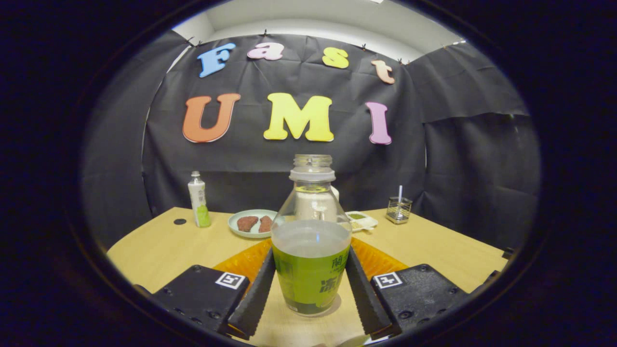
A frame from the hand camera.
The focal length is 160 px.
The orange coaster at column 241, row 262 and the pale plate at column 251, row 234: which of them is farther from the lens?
The pale plate

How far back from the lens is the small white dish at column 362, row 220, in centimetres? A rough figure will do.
56 centimetres

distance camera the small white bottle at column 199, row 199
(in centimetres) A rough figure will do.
40 centimetres

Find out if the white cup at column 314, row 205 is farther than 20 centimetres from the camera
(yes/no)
No

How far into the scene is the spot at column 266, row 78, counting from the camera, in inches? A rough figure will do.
26 inches

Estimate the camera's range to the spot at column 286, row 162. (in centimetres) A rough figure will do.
70 centimetres

